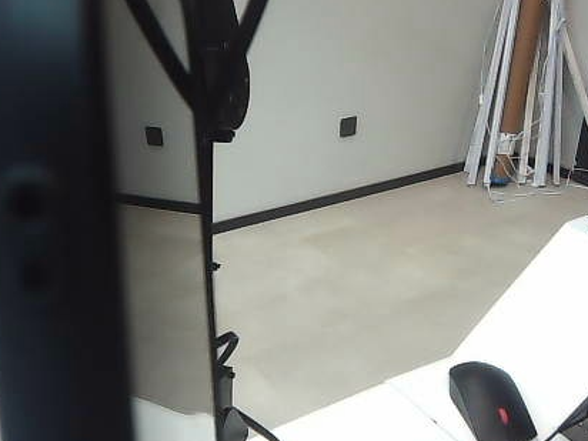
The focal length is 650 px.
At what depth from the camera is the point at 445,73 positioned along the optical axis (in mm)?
3554

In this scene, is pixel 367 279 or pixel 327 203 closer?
pixel 367 279

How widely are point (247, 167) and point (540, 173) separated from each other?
1.746m

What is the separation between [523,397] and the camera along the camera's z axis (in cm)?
69.9

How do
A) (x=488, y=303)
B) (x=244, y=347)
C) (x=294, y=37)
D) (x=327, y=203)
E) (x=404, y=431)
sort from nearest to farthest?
(x=404, y=431)
(x=244, y=347)
(x=488, y=303)
(x=294, y=37)
(x=327, y=203)

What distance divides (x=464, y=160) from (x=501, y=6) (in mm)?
856

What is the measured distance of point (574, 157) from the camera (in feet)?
12.390

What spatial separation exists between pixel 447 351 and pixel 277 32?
1.540 m

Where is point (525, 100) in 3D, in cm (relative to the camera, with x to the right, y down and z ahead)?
(126.7, -65.9, 369.5)

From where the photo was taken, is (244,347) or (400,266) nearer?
(244,347)

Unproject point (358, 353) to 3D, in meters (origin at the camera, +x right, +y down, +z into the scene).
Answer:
(0.215, 0.444, 2.186)

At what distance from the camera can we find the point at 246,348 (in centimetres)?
219.8

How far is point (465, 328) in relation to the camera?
7.678 ft

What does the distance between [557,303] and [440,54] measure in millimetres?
2918

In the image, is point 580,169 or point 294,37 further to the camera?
point 580,169

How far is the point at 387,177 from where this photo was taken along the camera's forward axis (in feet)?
11.724

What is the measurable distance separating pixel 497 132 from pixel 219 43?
138.58 inches

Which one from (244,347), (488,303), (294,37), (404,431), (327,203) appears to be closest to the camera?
(404,431)

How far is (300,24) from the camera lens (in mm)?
2918

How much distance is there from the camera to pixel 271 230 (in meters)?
3.083

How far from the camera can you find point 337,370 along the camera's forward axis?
82.68 inches

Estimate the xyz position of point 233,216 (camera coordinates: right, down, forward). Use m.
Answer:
(-0.290, -0.021, 3.078)

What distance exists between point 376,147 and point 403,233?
1.953ft
